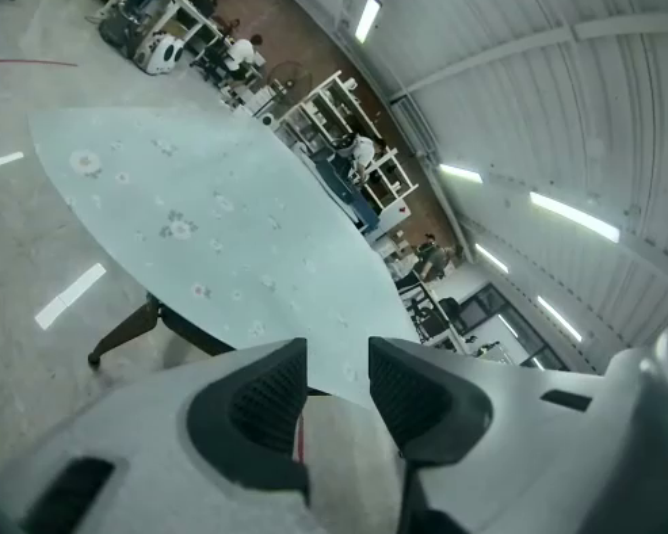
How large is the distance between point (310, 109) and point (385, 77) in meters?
1.812

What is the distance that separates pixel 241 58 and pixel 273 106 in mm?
1154

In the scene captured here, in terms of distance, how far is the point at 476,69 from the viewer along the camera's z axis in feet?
4.726

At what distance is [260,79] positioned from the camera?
126.40 inches

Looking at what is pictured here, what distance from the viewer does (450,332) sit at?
156.4cm

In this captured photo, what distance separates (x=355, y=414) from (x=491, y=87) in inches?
137.43

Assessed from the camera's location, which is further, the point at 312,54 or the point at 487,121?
the point at 312,54

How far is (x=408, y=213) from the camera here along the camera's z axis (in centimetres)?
478.5

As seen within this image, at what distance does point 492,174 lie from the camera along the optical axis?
2.766 metres

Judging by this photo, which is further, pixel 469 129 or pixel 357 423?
pixel 469 129

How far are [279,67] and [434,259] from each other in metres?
5.038

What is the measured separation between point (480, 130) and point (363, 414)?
3.781 meters

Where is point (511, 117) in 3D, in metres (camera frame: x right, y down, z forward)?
(2.149, -1.721, 1.562)

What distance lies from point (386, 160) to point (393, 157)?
17.2cm

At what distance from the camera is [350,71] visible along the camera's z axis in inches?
129.75

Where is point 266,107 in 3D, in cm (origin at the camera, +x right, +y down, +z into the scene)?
(-134.4, -304.7, 314.2)

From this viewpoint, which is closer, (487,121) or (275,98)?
(487,121)

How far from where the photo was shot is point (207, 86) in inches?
91.12

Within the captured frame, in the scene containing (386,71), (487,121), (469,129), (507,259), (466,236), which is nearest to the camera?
(487,121)

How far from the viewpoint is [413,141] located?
407.0 cm

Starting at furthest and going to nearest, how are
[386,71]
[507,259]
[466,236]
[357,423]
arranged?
[466,236], [507,259], [386,71], [357,423]

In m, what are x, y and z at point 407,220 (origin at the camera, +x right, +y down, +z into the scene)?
(2.031, -1.268, 5.351)

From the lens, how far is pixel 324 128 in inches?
142.27
